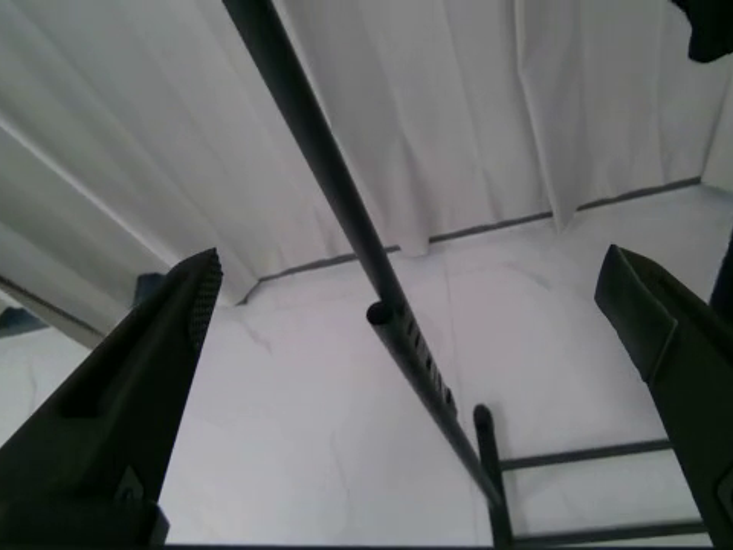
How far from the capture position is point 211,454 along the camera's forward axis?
4.121ft

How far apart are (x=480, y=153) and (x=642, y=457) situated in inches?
29.46

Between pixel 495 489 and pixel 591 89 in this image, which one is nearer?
pixel 495 489

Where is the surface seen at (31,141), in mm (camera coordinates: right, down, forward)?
(-622, -249, 924)

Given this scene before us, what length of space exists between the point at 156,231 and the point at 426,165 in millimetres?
683

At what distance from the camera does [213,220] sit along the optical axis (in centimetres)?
132.8

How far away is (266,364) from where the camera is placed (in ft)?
4.469

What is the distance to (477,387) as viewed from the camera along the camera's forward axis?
113.9cm

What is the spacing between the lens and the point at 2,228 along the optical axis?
1205 mm

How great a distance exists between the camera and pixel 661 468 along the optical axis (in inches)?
36.32

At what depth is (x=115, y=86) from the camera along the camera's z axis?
989mm

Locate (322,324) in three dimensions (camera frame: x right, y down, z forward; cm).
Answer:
(-11.7, 13.8, 137.6)

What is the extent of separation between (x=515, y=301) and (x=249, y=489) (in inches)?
30.86

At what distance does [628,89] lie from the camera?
1.084 m

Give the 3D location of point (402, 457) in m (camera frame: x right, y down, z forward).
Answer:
(0.081, 0.405, 1.098)

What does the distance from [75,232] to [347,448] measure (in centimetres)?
95.9

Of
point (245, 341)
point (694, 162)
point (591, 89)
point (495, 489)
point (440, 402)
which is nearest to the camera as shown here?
point (440, 402)

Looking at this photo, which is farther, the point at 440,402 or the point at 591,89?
the point at 591,89

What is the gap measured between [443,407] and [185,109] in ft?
2.770

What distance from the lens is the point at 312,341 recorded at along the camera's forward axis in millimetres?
1357

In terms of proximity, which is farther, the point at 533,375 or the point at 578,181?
the point at 578,181

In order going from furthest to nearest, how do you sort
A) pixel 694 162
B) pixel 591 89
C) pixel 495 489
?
pixel 694 162 > pixel 591 89 > pixel 495 489

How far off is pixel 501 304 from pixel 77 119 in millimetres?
1023
